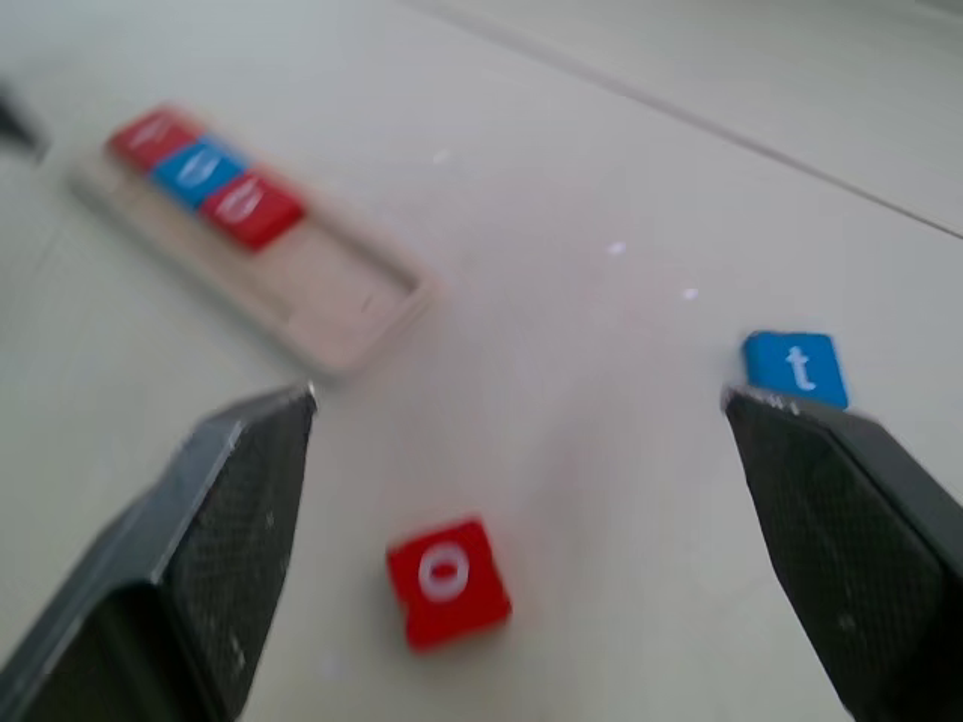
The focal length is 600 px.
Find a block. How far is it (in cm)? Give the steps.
Pixel: (443, 572)
Edge pixels: (427, 532), (464, 636)
Apparent span = √((464 - 427)² + (636 - 532)²) = 110 px
True span ≈ 2.9 cm
Depth = focal length · true span / apparent span = 600 · 2.9 / 110 = 15.8 cm
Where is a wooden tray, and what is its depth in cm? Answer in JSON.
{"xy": [333, 289], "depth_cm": 23.1}
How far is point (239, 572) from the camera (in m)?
0.069
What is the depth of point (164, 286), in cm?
23.4
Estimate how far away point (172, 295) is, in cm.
23.1
